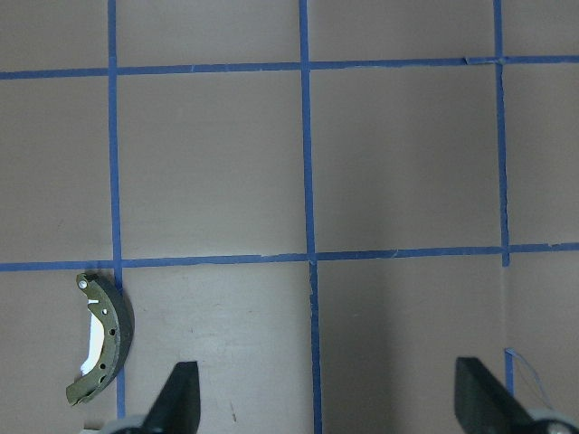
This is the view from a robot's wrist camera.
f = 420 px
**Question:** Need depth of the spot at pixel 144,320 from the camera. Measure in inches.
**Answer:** 20.3

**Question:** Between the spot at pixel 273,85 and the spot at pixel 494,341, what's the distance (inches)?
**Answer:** 16.6

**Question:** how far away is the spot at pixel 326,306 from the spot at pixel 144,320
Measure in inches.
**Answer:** 8.8

